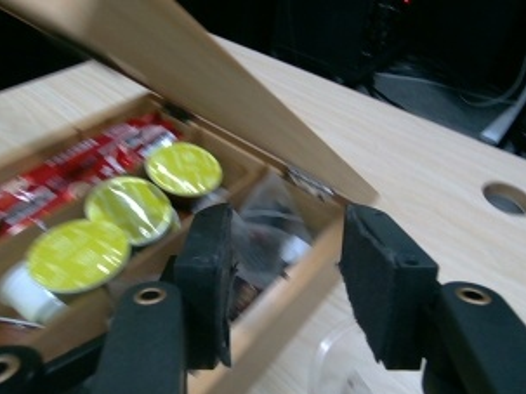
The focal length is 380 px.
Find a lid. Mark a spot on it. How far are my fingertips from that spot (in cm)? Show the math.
Where the fingertips would meet: pixel (284, 230), depth ≈ 11.2 cm
Lid: pixel (77, 256), depth ≈ 20.4 cm
Ahead = object depth - fingertip depth = 20.4 - 11.2 = 9.2 cm
Right of the fingertips ≈ -10.5 cm
Down from the fingertips ≈ 2.0 cm
Straight-line distance = √(ahead² + right² + down²) = √(9.2² + (-10.5)² + 2.0²) = 14.1 cm
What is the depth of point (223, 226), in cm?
8.8
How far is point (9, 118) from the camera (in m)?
0.433
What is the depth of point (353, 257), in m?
0.092
